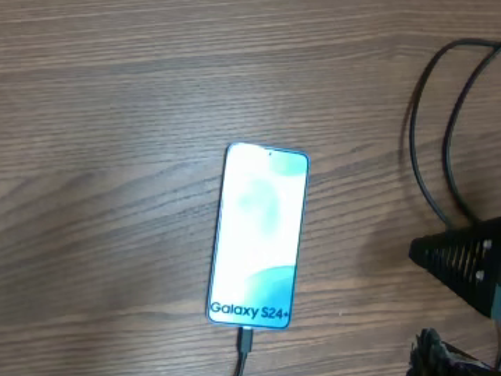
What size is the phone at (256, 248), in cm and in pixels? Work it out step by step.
Real span ≈ 15.7 cm
Edge pixels: (247, 327), (269, 149)
Apparent span = √((269 - 247)² + (327 - 149)²) = 179 px
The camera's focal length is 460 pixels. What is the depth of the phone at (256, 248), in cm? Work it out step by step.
Depth = focal length · real span / apparent span = 460 · 15.7 / 179 = 40.3 cm
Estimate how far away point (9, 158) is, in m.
0.380
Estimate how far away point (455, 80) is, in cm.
44.2
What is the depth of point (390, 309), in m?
0.426
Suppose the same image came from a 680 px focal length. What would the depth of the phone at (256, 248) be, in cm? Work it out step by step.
Depth = focal length · real span / apparent span = 680 · 15.7 / 179 = 59.6 cm
